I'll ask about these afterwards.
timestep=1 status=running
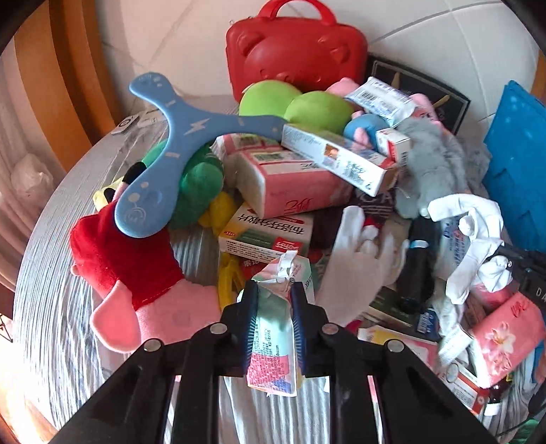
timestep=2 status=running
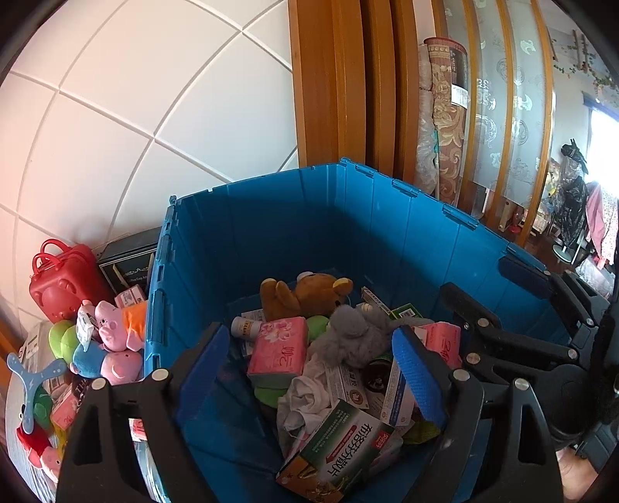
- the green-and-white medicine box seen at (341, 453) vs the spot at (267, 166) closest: green-and-white medicine box seen at (341, 453)
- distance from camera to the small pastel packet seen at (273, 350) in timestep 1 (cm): 10
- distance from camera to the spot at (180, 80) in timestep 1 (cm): 49
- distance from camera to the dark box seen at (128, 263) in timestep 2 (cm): 49
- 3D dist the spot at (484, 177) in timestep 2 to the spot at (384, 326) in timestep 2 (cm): 115
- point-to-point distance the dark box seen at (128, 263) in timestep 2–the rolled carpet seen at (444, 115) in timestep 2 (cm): 125
